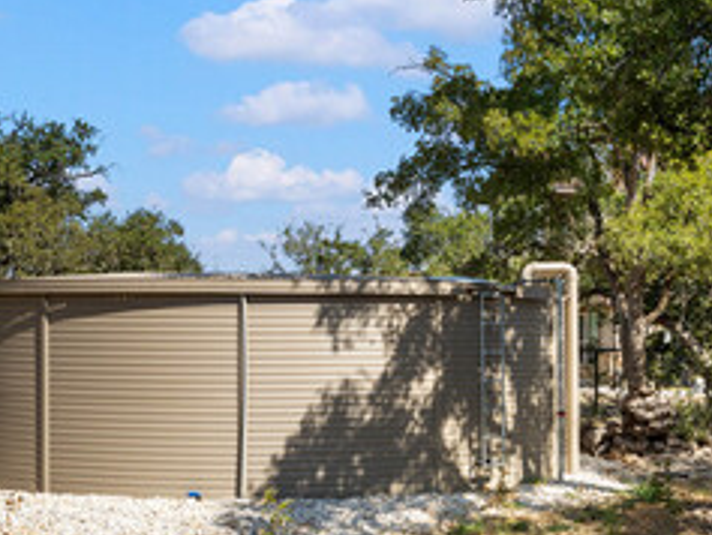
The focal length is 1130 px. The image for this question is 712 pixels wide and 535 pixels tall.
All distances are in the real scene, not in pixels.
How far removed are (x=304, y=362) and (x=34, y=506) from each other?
166 inches

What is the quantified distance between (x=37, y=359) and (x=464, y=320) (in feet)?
20.8

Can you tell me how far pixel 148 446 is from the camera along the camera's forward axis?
51.7 feet

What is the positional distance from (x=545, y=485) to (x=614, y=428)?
19.3ft

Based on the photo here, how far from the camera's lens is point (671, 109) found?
19.3m

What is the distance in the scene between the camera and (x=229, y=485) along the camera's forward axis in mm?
15719

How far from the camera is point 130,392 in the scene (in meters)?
15.9

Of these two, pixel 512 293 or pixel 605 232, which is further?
pixel 605 232

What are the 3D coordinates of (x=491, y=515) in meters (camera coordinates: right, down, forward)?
(1.87, 3.44, 15.41)

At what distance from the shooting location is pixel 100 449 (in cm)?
1589

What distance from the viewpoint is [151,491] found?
15.7 meters

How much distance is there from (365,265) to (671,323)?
11.3 meters

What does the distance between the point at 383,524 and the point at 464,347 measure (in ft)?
11.0

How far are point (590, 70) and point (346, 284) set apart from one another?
676cm

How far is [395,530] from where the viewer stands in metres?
14.7

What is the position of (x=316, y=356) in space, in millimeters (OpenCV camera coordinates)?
(-562, 1292, 16191)

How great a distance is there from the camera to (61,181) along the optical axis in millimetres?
38991

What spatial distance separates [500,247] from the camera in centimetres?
2793

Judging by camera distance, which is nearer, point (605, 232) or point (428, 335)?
point (428, 335)

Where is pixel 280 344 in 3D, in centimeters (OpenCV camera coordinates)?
(-107, 111, 1606)
